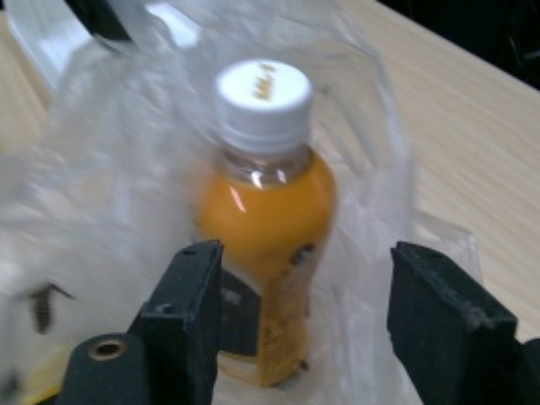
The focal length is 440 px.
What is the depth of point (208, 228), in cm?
15.5
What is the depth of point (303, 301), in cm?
19.6
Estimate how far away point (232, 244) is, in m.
0.151
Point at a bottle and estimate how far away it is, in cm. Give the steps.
Position in the image: (268, 202)
Edge pixels: (198, 213), (330, 231)
Size in pixels = √((330 - 198)² + (231 - 213)²) = 133 px
True size ≈ 4.8 cm
Distance = focal length × true size / size in pixels = 440 × 4.8 / 133 = 15.9 cm
